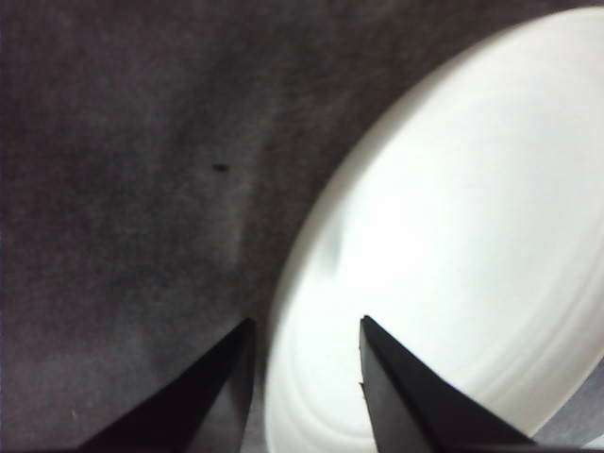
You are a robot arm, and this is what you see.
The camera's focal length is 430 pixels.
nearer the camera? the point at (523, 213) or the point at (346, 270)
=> point at (346, 270)
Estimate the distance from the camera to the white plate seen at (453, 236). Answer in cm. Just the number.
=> 15.7
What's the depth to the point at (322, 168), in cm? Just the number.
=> 12.6
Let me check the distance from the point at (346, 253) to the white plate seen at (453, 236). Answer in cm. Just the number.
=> 4.7
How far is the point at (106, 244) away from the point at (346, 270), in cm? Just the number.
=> 7.1
